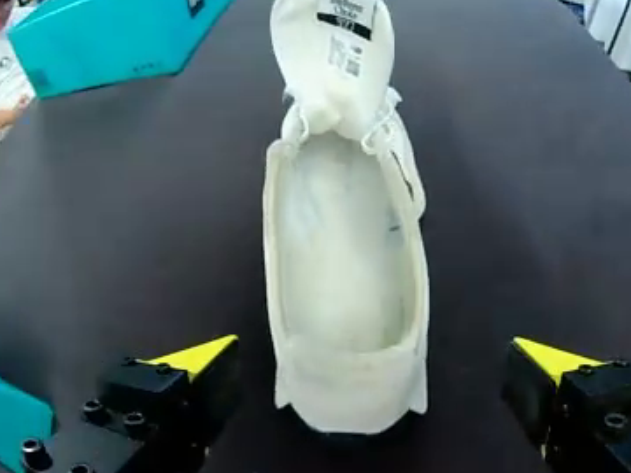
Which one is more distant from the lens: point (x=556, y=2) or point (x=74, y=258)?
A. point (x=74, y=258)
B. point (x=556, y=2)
B
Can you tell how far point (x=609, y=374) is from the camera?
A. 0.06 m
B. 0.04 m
A
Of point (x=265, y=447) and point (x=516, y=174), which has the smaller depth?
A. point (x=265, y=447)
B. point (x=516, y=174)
A
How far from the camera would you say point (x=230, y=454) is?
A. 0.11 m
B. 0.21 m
B
